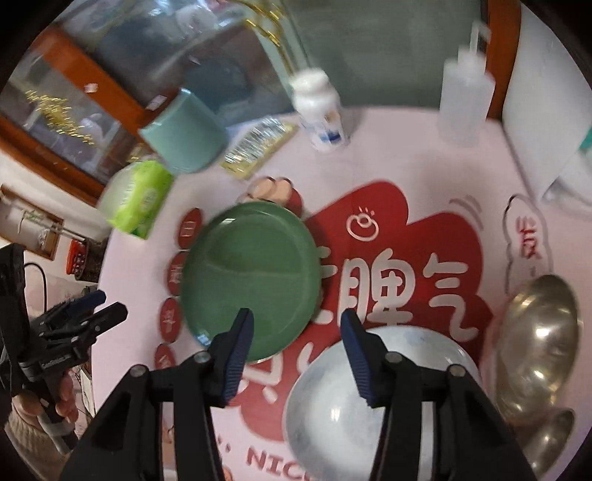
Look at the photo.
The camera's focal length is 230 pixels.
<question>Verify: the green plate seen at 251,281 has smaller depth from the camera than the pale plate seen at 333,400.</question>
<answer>no</answer>
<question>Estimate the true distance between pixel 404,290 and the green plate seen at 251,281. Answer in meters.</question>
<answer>My estimate is 0.162 meters.</answer>
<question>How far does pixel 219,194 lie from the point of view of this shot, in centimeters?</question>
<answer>Close to 31.1 centimeters.</answer>
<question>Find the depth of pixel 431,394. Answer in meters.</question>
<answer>Depth: 0.060 meters.</answer>
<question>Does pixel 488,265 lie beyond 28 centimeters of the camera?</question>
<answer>no</answer>
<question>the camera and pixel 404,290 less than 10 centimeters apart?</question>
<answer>no</answer>
